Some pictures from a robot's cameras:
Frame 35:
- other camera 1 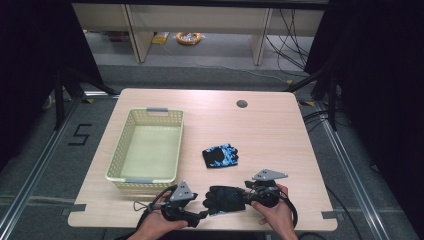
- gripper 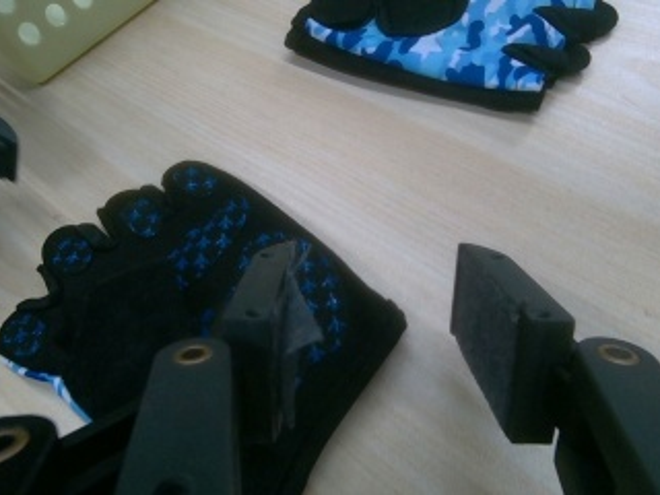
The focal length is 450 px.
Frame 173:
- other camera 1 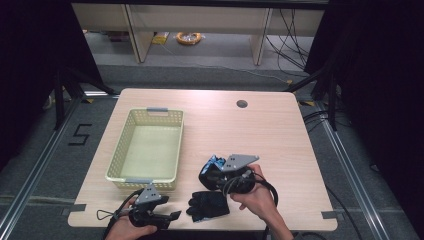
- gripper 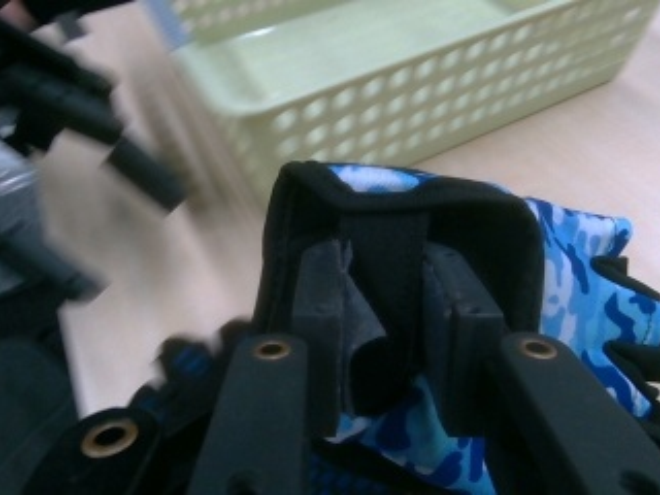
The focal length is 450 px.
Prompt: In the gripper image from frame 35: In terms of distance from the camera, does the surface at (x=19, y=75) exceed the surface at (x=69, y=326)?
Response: yes

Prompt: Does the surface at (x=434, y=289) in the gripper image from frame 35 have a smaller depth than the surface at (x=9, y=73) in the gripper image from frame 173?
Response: yes

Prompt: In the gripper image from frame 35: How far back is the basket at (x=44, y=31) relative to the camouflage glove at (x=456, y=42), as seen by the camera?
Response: 1.5 inches

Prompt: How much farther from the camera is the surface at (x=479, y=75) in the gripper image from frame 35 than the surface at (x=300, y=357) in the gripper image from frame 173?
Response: 3.7 inches

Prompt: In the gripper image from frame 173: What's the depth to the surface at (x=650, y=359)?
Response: 5.8 inches

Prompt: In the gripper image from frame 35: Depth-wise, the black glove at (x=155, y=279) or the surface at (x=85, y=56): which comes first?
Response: the black glove at (x=155, y=279)

